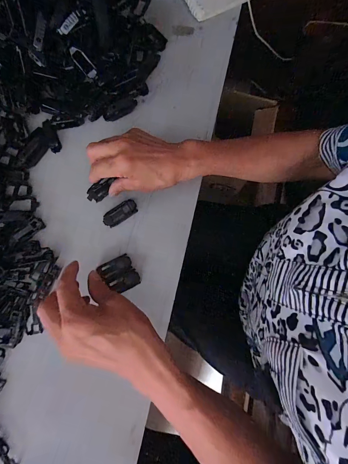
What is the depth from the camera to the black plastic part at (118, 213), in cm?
35.1
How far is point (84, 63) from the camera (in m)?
0.355
